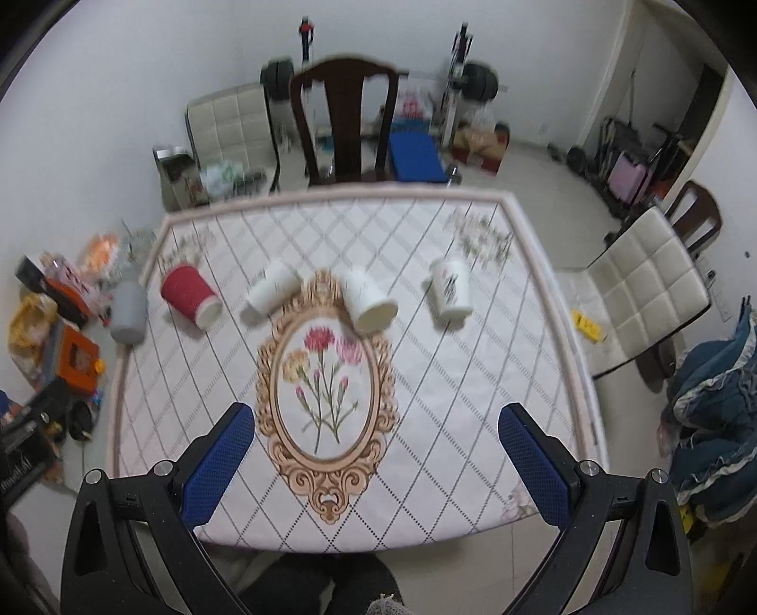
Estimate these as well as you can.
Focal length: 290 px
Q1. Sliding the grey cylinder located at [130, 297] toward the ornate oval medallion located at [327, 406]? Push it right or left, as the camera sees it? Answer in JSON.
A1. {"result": "right"}

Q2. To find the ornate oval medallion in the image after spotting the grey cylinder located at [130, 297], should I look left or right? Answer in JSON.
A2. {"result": "right"}

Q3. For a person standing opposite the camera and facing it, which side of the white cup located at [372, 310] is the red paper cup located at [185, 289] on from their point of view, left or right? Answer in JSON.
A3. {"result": "right"}

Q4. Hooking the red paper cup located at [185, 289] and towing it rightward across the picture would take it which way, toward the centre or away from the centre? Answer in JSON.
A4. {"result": "toward the centre"}

